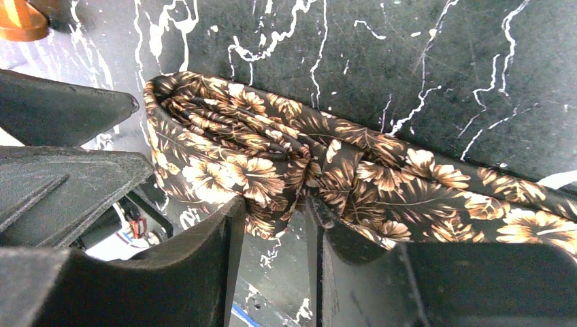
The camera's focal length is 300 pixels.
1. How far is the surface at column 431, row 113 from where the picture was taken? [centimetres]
11.0 cm
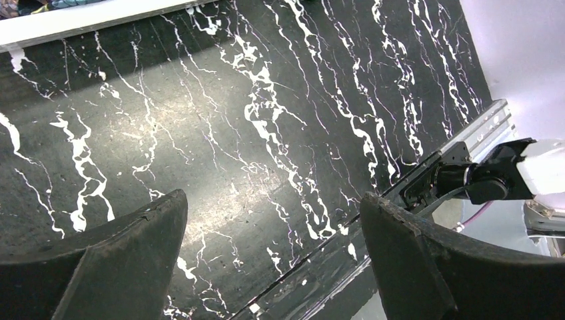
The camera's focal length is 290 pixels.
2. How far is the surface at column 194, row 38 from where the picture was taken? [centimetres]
33.5 cm
